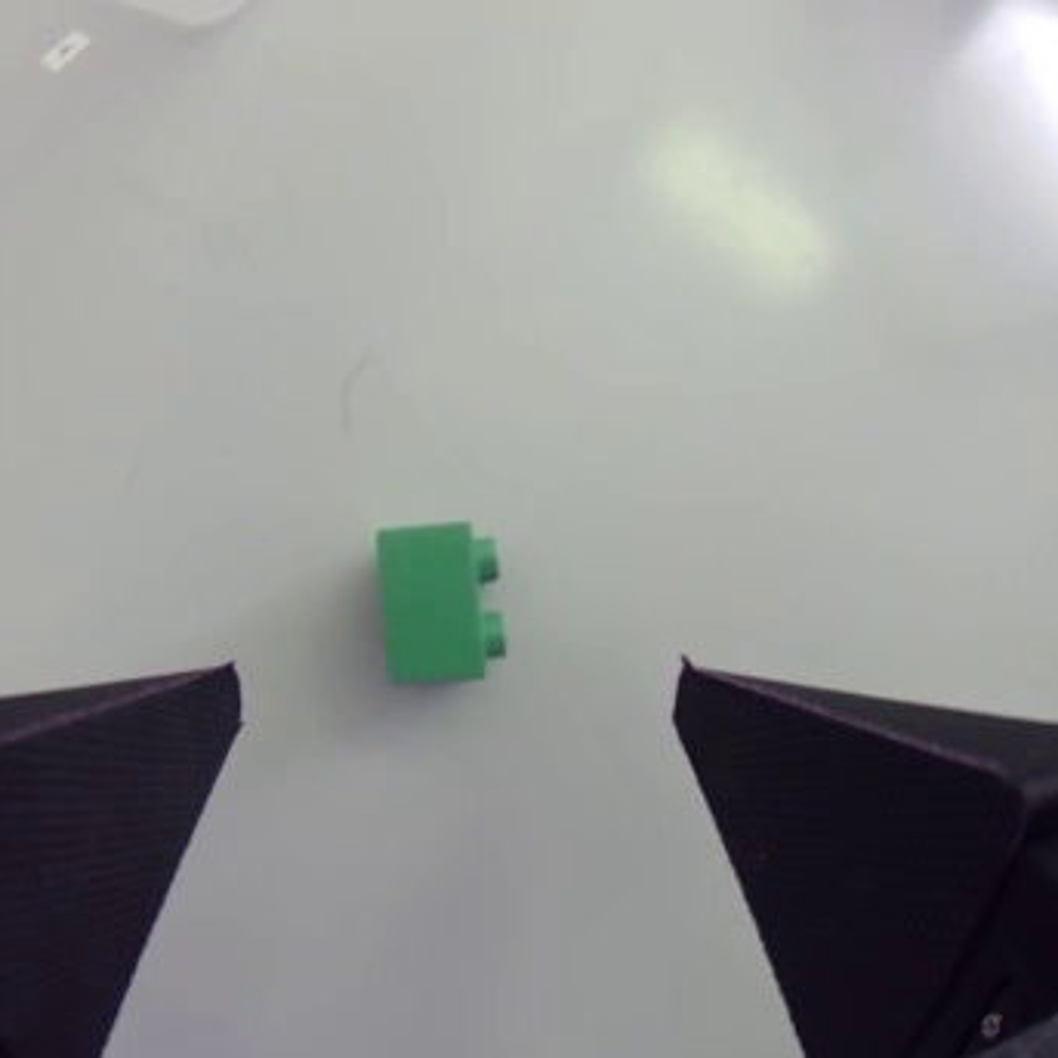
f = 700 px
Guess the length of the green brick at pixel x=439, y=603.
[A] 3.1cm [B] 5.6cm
A
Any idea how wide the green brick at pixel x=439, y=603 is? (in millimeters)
20mm.
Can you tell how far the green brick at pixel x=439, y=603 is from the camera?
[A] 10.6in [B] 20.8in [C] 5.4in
C
